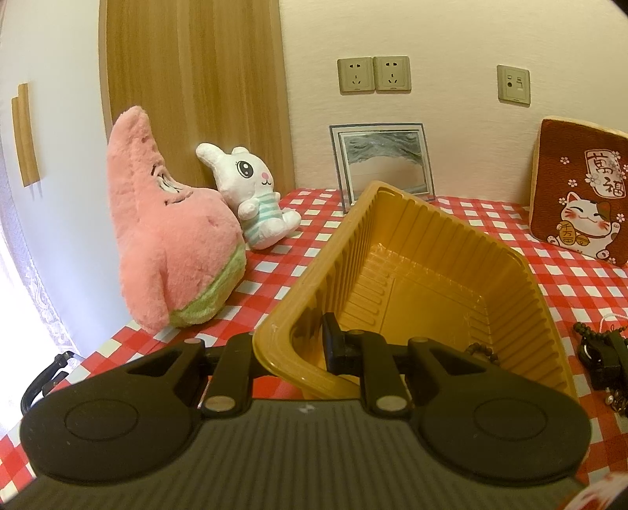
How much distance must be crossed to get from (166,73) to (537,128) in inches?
30.03

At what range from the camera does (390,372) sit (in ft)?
0.248

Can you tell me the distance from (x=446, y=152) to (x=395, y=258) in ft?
1.420

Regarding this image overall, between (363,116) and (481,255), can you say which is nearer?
(481,255)

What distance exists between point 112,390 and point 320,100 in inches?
28.83

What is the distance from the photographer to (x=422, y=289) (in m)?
0.288

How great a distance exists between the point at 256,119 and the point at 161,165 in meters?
0.325

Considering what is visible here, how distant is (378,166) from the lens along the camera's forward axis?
0.563m

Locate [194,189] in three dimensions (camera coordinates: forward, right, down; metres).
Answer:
(0.310, -0.126, -0.066)

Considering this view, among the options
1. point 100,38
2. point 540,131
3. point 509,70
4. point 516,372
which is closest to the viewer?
point 516,372

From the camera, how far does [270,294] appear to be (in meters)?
0.359

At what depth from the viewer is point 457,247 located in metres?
0.309

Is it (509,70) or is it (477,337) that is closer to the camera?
(477,337)

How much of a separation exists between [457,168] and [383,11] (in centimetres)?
42.1

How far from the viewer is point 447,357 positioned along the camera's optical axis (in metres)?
0.080

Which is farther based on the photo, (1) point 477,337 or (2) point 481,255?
(2) point 481,255

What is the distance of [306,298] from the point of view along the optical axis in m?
0.137

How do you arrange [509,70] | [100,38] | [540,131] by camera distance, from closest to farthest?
[100,38] < [540,131] < [509,70]

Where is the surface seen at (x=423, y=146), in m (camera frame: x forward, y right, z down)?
(0.576, 0.256, -0.222)

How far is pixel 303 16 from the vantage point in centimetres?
56.6

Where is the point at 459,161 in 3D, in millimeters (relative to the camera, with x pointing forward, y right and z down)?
(606, 366, -206)

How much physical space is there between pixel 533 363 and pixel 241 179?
1.366 ft

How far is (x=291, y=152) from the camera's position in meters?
0.734
